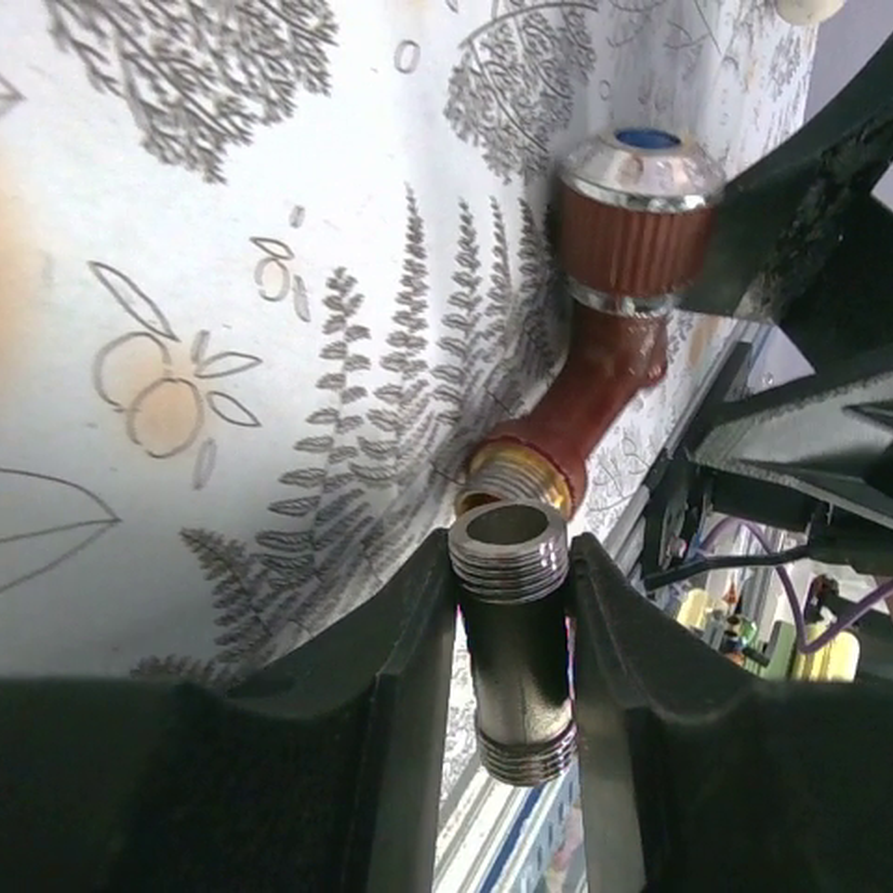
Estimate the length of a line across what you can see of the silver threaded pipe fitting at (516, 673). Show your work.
Physical size ≈ 5.2 cm
Edge pixels: (505, 502), (524, 786)
Size in pixels = √((524 - 505)² + (786 - 502)²) = 285 px
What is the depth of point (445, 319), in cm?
14.4
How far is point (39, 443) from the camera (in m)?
0.08
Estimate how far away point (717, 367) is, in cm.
44.0
